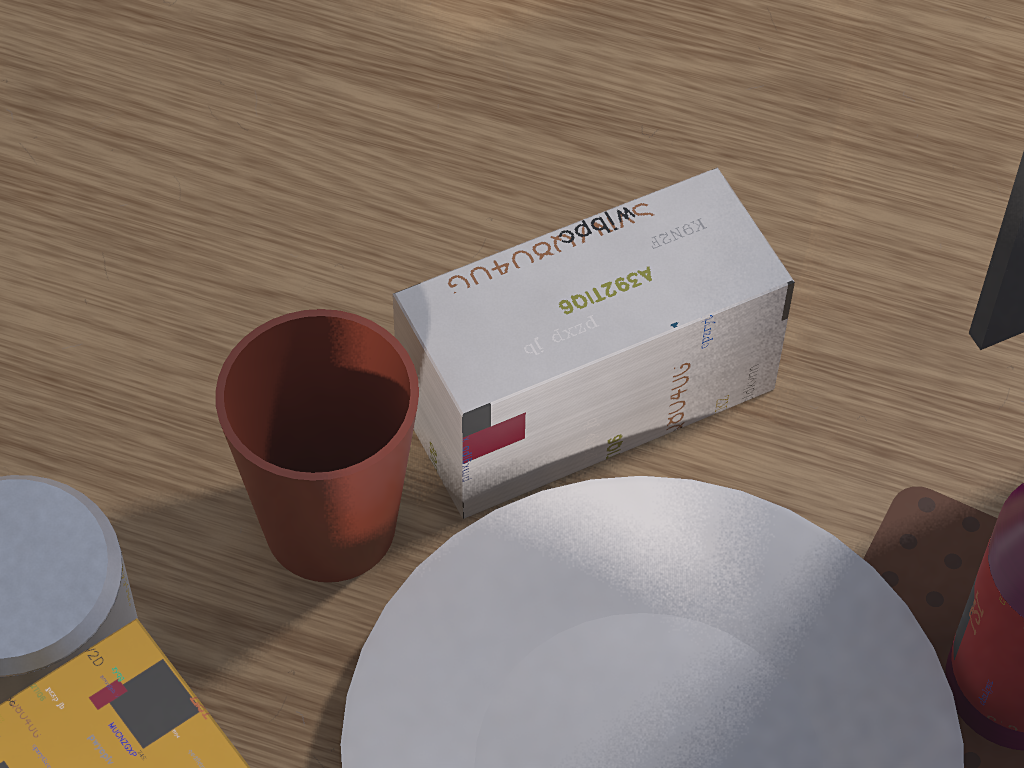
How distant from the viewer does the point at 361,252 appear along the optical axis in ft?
3.278

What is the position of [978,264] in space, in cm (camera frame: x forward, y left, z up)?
(100.0, -19.0, 4.9)

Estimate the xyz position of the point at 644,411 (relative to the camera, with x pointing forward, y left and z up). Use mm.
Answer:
(930, -50, -10)

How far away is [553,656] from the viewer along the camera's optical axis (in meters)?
0.896

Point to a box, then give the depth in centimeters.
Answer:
[593,339], 88.8 centimeters

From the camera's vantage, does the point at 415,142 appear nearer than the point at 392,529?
No

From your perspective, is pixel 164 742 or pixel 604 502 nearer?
pixel 164 742

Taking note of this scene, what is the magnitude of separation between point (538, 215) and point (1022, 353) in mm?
203

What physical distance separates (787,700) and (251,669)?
195 millimetres

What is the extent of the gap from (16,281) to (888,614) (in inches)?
14.66

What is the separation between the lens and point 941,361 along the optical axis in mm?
974

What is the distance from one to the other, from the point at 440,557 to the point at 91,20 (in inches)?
12.59

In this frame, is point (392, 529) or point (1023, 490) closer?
point (1023, 490)

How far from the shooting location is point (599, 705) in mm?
886

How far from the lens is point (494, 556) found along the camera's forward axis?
90.1 centimetres

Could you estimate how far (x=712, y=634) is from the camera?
0.902m

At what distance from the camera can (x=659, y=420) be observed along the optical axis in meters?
0.941

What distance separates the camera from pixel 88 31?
106.1cm
